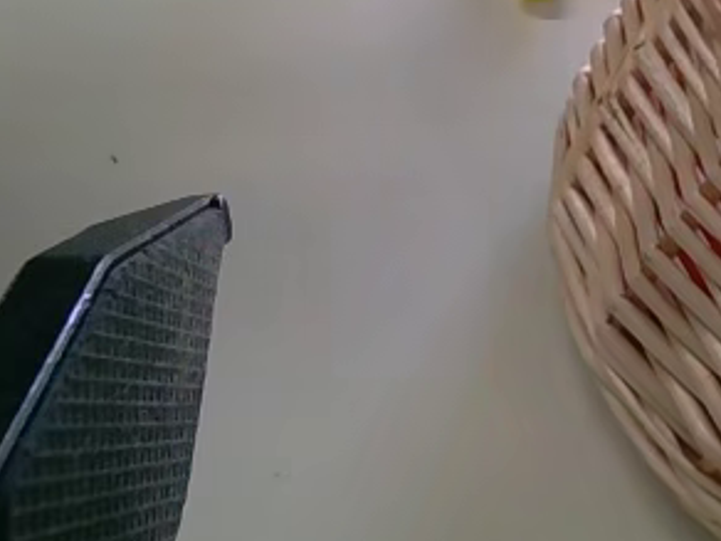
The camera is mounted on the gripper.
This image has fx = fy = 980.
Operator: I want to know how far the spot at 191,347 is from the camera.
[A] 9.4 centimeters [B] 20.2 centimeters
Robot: [A]
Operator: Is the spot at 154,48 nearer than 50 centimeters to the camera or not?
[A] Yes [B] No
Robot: [A]
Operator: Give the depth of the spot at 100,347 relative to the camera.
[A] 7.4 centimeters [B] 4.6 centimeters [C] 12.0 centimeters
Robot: [A]
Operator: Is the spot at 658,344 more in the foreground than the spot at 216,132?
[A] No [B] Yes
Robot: [B]
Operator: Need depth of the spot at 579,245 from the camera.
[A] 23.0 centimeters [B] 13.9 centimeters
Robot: [A]
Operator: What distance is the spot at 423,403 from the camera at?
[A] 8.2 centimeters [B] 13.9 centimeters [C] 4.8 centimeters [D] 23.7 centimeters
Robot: [D]
